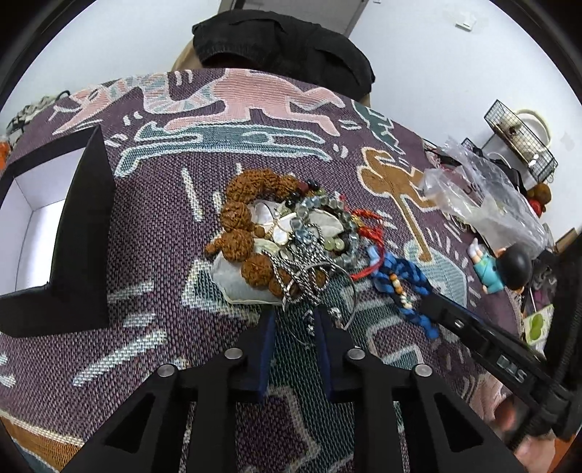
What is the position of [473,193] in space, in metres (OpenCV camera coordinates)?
(0.298, -0.098, 0.270)

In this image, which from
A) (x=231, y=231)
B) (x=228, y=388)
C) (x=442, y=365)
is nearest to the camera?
(x=228, y=388)

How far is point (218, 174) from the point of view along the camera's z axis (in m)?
0.17

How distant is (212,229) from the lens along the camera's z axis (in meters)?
0.14

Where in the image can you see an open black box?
(84,226)

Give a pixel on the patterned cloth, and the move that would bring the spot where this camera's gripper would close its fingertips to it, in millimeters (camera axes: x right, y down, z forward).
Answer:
(153, 204), offset (-102, -70, 8)

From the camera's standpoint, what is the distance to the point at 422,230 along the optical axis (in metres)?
0.23

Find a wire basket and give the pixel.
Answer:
[520,138]

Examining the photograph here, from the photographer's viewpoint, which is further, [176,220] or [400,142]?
[400,142]

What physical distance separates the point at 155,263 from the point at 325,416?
0.450 ft

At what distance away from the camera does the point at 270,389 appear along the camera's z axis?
0.10 metres

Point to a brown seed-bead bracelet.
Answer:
[238, 222]

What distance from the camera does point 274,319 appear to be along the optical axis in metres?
0.11

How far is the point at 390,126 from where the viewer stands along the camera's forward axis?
1.178 feet

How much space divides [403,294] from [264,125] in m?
0.23

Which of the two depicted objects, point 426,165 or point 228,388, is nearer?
point 228,388

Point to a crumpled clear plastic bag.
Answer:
(484,193)

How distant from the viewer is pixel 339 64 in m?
0.38

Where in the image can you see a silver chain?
(302, 280)

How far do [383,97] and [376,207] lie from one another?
3.687 ft

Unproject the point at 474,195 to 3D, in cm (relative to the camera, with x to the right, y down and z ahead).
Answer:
(29.8, -9.4, 27.0)

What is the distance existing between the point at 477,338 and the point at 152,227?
0.709 feet

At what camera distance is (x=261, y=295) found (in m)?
0.13
